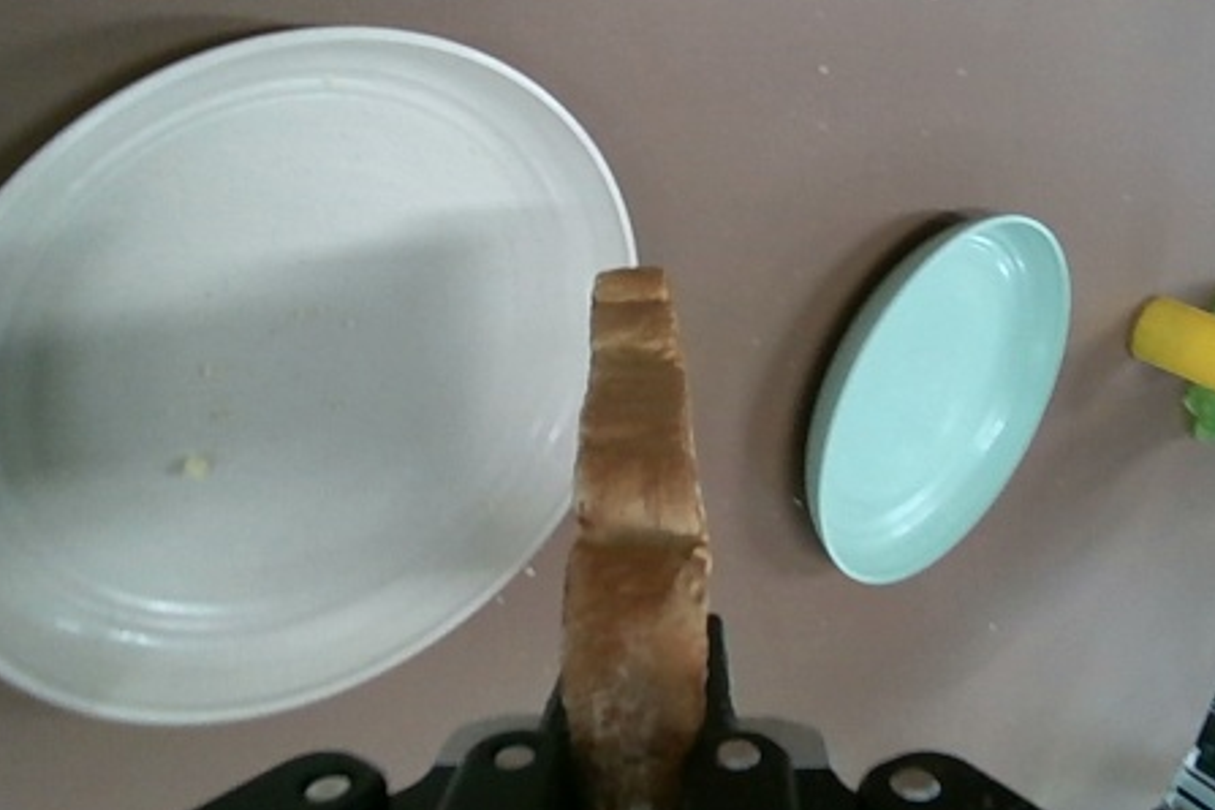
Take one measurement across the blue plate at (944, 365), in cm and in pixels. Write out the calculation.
Real size ~ 20.0 cm
Edge pixels: (845, 572), (1023, 218)
Apparent size = sqrt((1023 - 845)**2 + (572 - 218)**2) = 396 px
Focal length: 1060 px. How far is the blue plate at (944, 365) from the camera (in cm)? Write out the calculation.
Depth = focal length * real size / apparent size = 1060 * 20.0 / 396 = 53.5 cm
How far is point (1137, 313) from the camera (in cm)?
74.0
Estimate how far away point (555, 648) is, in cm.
42.7
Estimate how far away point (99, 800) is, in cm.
31.0
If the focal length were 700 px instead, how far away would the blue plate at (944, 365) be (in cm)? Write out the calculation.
Depth = focal length * real size / apparent size = 700 * 20.0 / 396 = 35.4 cm
